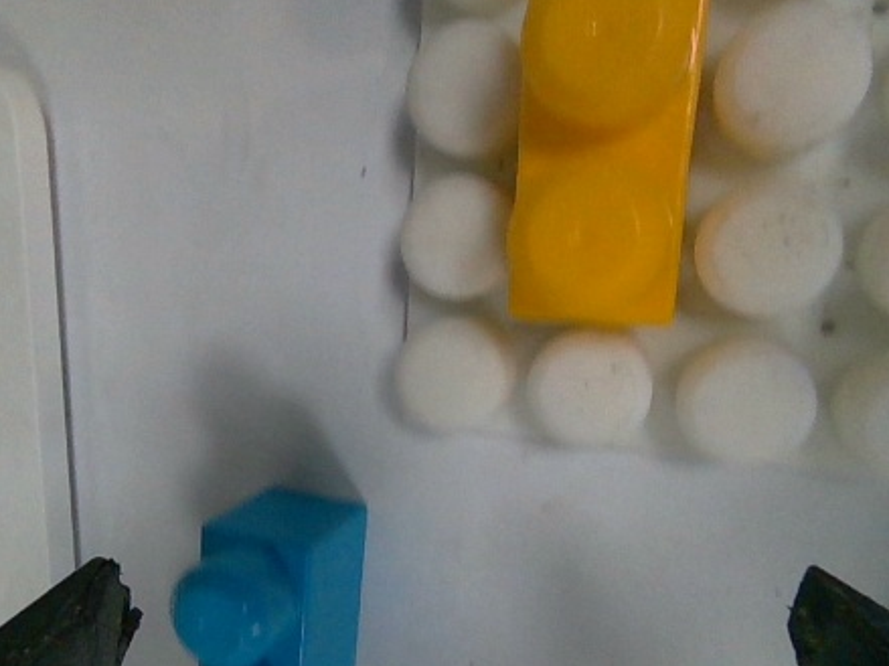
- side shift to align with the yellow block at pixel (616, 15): right 2.9 centimeters
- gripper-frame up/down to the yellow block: up 6.2 centimeters
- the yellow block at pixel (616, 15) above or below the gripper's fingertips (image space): above
